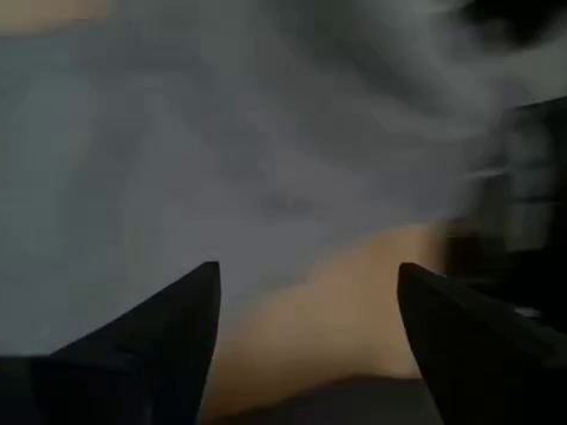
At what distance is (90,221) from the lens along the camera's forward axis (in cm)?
20.8

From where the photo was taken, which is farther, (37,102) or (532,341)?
(37,102)

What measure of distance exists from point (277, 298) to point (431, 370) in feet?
0.642

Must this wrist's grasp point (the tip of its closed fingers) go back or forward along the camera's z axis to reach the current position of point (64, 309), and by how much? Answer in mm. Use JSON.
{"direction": "forward", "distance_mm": 90}

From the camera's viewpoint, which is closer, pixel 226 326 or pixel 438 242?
pixel 226 326

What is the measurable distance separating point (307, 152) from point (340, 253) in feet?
0.285

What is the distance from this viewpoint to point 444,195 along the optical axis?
40.6cm

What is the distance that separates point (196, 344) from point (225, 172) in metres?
0.185

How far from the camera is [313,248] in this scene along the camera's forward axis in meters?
0.300

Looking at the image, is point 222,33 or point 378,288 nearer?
point 222,33

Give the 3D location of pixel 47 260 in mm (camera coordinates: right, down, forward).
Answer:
(-122, 25, 196)

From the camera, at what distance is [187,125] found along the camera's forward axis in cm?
24.2

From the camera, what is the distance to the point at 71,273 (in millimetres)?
202

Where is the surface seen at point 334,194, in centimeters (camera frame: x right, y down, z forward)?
(4.2, -1.5, 31.6)

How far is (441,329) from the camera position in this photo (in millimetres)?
84

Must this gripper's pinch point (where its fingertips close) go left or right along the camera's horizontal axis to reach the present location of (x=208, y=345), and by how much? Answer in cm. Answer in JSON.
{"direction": "left", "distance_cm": 2.7}

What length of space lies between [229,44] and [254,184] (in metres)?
0.097

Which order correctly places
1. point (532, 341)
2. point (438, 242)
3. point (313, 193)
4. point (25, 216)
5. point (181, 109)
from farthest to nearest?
point (438, 242) → point (313, 193) → point (181, 109) → point (25, 216) → point (532, 341)

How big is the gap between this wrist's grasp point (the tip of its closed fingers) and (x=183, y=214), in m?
0.150

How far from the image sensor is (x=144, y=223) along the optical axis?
225mm

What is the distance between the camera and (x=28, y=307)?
19.0 centimetres

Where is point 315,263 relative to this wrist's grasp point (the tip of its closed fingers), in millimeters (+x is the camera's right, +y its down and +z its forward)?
(16, 20, 192)

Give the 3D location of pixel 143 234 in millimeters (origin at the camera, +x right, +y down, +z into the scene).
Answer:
(-83, 13, 224)

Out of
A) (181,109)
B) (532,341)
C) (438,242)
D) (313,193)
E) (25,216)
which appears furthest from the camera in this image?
(438,242)

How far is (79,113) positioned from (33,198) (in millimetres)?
52

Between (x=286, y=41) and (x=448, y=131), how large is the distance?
21.9cm

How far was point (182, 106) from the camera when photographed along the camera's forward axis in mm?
241
